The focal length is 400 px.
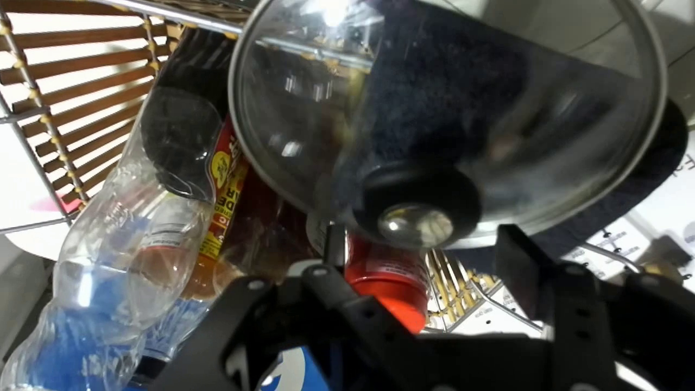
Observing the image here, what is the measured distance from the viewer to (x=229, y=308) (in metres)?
0.103

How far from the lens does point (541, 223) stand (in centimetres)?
18.4

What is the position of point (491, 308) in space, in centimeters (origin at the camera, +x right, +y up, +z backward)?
(11.6, -9.1, -32.9)

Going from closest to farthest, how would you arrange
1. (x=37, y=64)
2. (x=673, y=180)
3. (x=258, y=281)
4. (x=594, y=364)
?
(x=594, y=364), (x=258, y=281), (x=37, y=64), (x=673, y=180)

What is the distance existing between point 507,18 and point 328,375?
0.227 meters

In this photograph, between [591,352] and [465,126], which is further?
[465,126]

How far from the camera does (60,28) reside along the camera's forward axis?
210 millimetres

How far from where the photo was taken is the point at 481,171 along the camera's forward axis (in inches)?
6.85

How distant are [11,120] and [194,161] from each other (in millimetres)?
102

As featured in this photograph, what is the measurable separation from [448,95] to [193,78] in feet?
0.426

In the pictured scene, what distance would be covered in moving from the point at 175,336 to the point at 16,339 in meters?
1.498

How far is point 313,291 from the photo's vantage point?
11.1cm

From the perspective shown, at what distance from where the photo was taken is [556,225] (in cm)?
19.5

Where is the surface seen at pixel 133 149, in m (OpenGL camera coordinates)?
(-0.105, 0.024, -0.193)

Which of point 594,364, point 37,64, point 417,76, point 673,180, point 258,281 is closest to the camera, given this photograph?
point 594,364

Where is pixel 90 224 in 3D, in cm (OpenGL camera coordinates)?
(-10.7, -1.1, -16.5)

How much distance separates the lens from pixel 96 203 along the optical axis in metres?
0.171

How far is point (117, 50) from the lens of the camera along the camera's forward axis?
0.801 ft

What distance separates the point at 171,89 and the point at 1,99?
0.278 ft

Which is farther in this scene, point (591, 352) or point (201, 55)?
point (201, 55)

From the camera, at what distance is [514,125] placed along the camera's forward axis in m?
0.161

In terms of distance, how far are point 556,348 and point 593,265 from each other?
0.806ft

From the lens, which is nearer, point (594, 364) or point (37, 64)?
point (594, 364)
